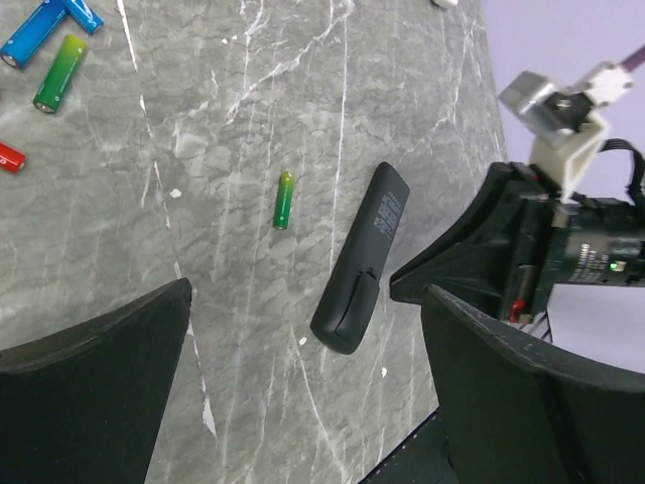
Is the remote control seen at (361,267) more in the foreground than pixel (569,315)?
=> yes
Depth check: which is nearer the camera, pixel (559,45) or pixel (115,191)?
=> pixel (115,191)
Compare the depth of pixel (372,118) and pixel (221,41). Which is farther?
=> pixel (372,118)
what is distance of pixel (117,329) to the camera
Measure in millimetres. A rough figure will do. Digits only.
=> 97
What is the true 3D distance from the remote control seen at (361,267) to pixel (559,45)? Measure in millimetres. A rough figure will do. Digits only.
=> 556
